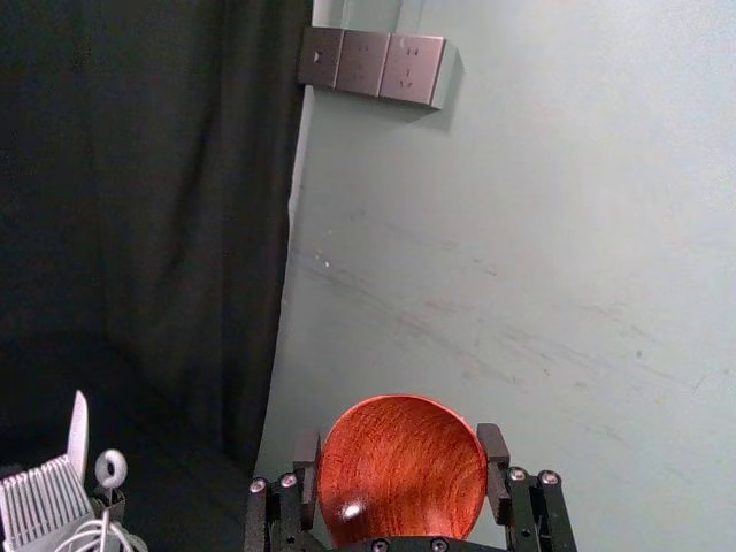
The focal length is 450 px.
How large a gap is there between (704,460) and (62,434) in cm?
77.1

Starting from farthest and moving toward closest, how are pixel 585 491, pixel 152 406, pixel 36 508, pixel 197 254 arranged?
1. pixel 197 254
2. pixel 152 406
3. pixel 585 491
4. pixel 36 508

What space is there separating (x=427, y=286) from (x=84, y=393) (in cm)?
51.9

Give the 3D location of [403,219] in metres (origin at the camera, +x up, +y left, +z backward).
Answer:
(0.092, -0.057, -0.718)

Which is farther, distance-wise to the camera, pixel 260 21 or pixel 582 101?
pixel 260 21

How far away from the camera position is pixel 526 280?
24.17 inches

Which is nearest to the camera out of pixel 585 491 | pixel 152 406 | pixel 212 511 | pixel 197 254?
pixel 212 511

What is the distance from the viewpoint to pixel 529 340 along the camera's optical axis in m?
0.62

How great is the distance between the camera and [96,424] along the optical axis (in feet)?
1.92

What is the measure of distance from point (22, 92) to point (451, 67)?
0.57m

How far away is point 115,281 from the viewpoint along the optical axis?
0.75m

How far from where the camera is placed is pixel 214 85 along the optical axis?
2.337 feet

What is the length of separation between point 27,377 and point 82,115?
0.38 metres

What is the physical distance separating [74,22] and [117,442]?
545 mm

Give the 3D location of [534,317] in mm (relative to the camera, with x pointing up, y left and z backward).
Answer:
(-55, -227, -614)

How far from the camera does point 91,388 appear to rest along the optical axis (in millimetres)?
648

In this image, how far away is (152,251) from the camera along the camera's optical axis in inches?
30.11

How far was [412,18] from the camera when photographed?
25.82 inches

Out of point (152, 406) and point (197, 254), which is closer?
point (152, 406)

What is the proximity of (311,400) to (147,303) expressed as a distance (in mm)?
356

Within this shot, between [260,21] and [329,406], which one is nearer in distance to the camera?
[260,21]

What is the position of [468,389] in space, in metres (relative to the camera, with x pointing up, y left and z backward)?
(-0.170, -0.154, -0.688)

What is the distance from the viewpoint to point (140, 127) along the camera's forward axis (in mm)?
675
